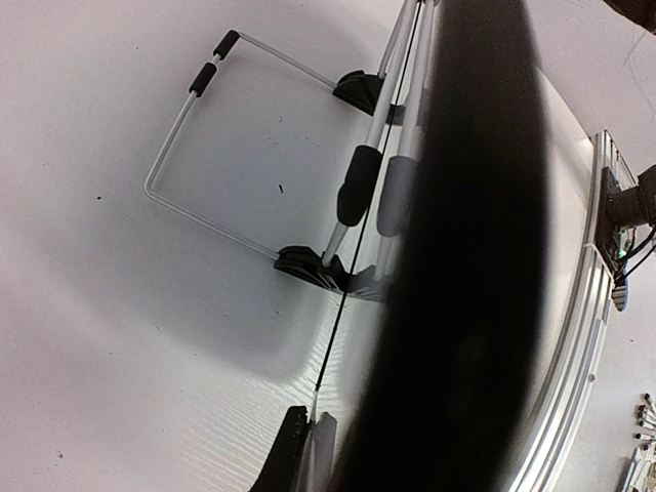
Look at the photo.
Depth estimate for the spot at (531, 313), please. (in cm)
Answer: 31.5 centimeters
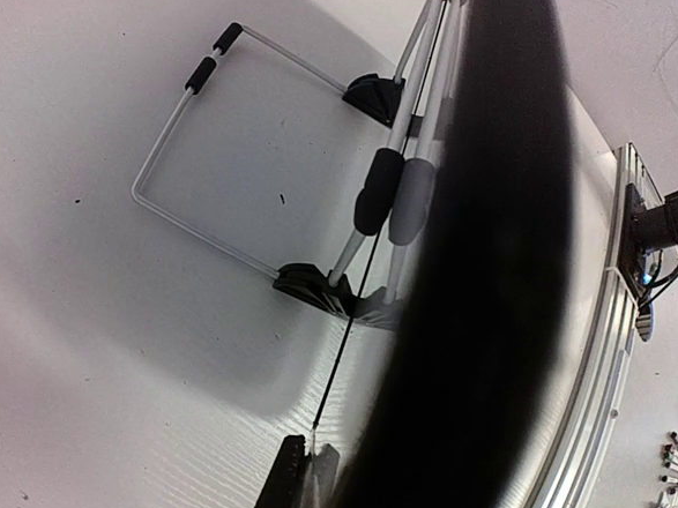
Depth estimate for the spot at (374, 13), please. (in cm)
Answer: 33.8 centimeters
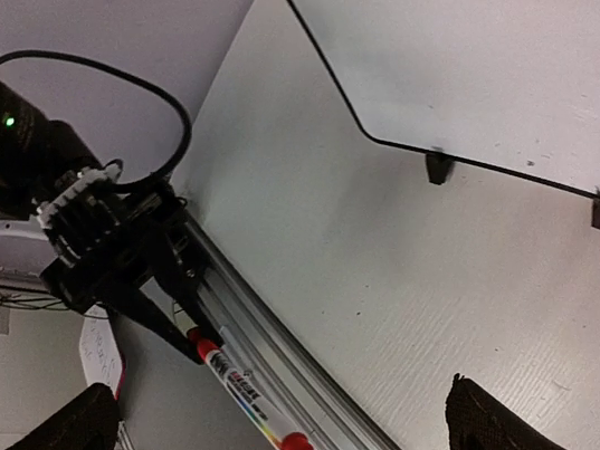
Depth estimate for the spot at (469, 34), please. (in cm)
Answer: 20.6 centimeters
